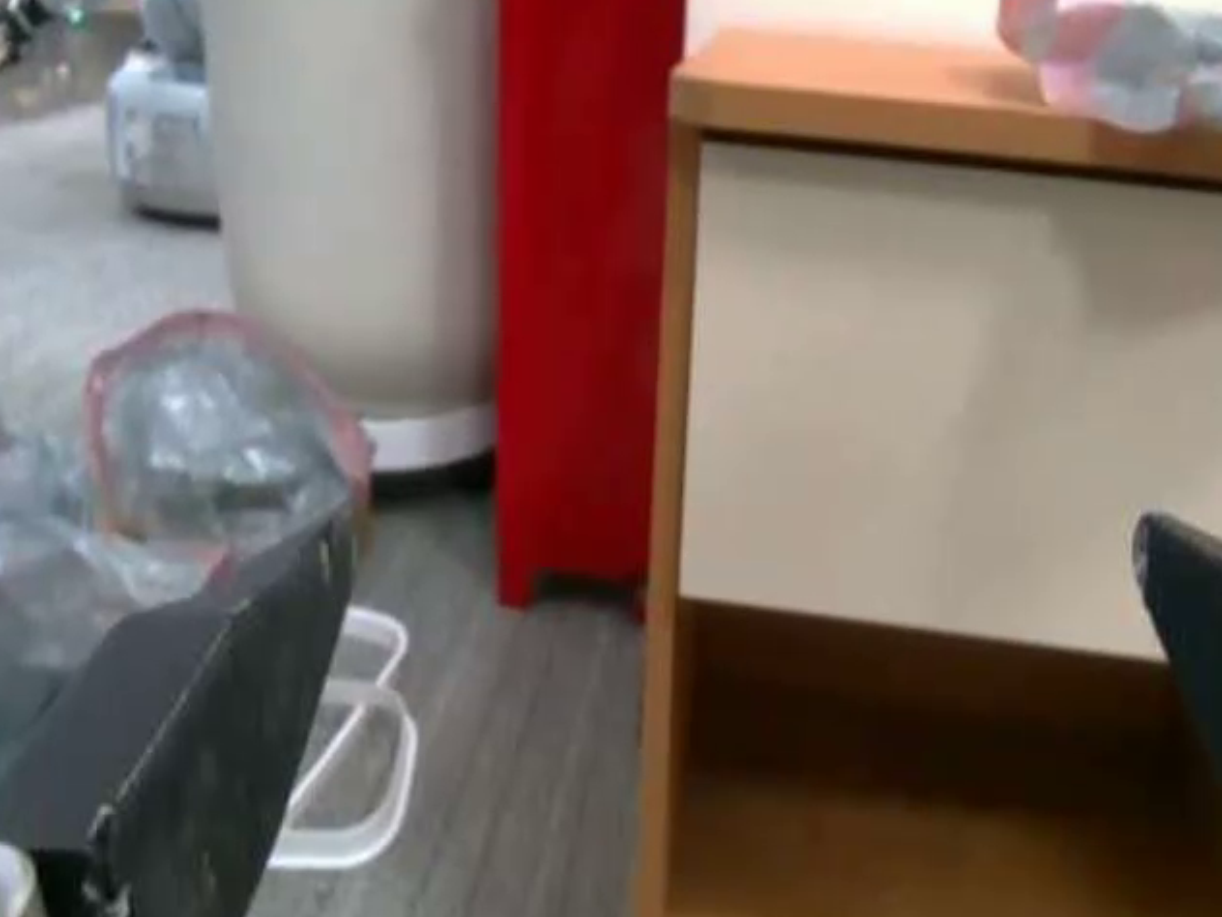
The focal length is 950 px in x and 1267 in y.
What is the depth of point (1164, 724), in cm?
71.7
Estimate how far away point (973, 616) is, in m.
0.402
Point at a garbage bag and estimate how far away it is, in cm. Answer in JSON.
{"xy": [219, 436], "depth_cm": 87.9}
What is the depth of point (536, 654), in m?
0.892
